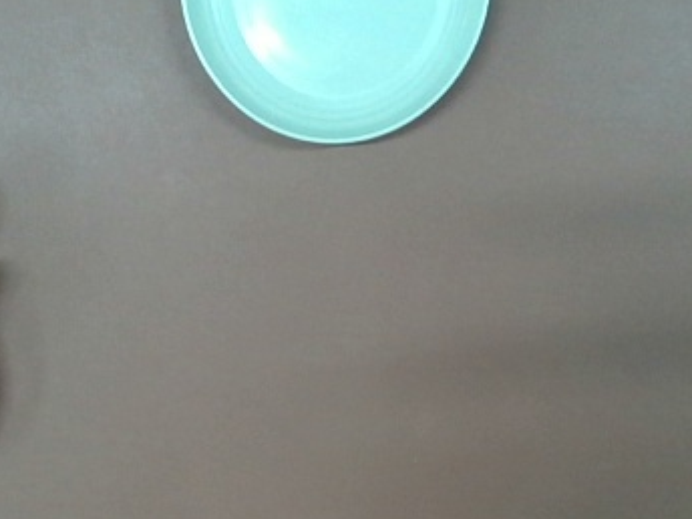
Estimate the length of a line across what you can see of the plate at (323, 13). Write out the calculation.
Actual size ≈ 19.4 cm
Opposite edges: (184, 13), (485, 13)
Size in pixels = 485 - 184 = 301 px
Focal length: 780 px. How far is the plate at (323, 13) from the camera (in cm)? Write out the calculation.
Distance = focal length × actual size / size in pixels = 780 × 19.4 / 301 = 50.3 cm
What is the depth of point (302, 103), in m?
0.529
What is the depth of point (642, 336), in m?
0.583
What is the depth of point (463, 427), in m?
0.607
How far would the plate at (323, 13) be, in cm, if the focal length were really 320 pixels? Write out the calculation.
Distance = focal length × actual size / size in pixels = 320 × 19.4 / 301 = 20.6 cm
